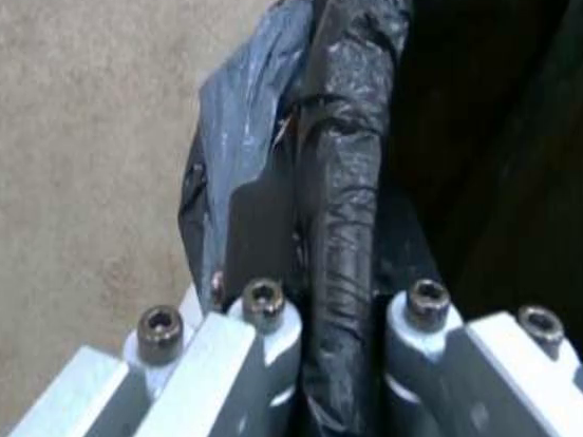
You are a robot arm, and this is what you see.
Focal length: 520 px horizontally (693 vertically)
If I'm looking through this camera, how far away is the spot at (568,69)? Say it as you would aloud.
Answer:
eighteen centimetres
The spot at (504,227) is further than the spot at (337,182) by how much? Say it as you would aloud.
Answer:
eleven centimetres
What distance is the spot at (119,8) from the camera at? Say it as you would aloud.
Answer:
fifty-eight centimetres
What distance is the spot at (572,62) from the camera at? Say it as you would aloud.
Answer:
eighteen centimetres
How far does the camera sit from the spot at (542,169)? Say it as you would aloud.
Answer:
twenty centimetres
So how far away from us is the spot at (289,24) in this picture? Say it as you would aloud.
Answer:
fourteen centimetres
